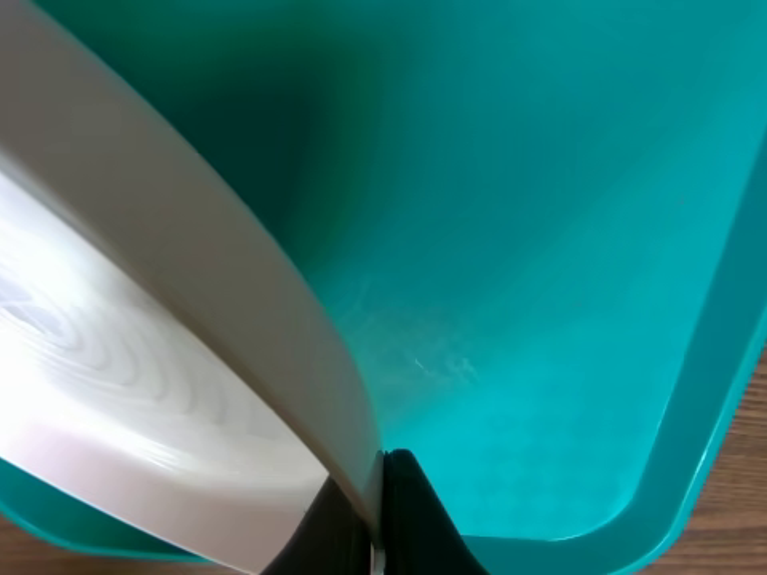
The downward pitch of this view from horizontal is 65°.
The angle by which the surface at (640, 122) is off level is 1°.
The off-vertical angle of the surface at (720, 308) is 37°.
